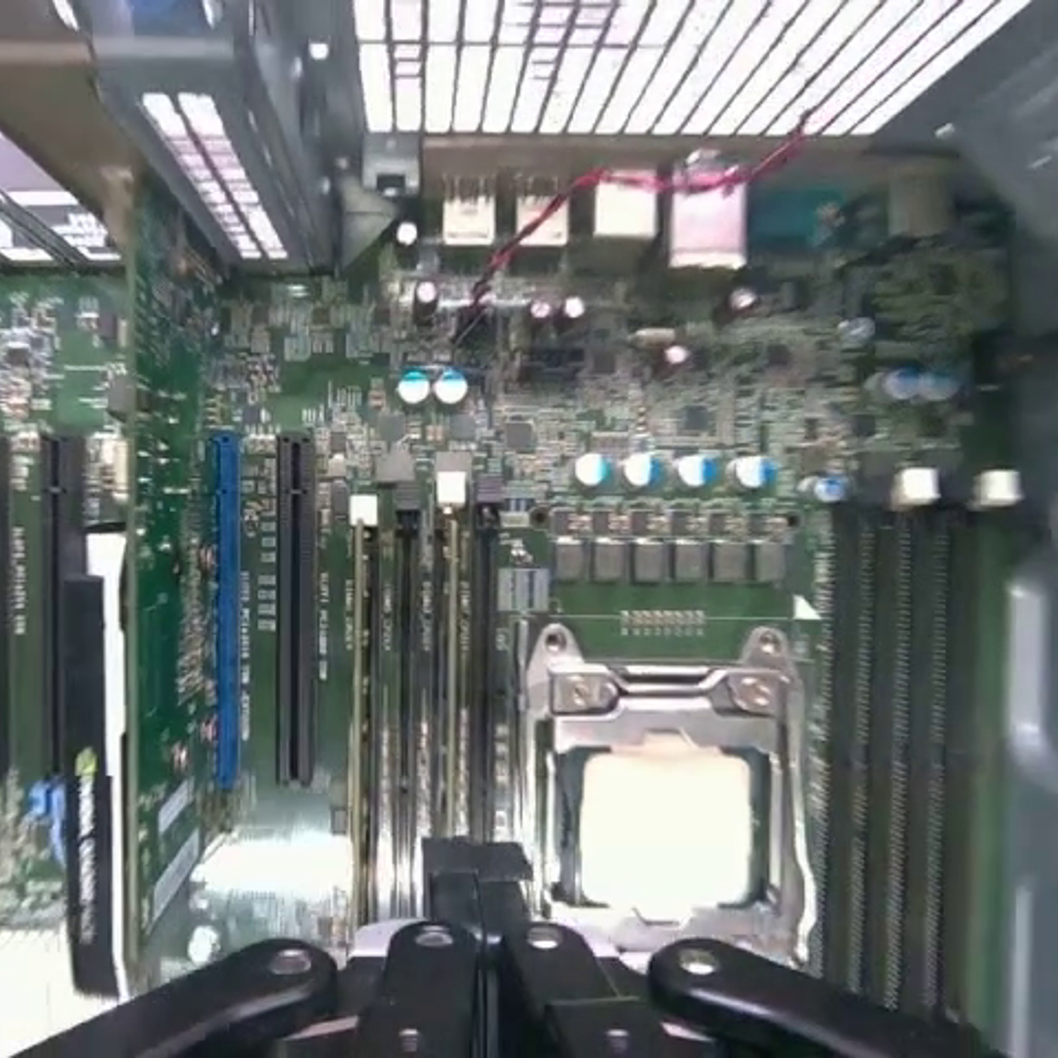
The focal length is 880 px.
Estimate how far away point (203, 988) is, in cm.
9.8
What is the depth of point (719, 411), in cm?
22.8
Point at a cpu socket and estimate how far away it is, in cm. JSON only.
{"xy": [664, 827], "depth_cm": 22.3}
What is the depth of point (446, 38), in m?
0.152
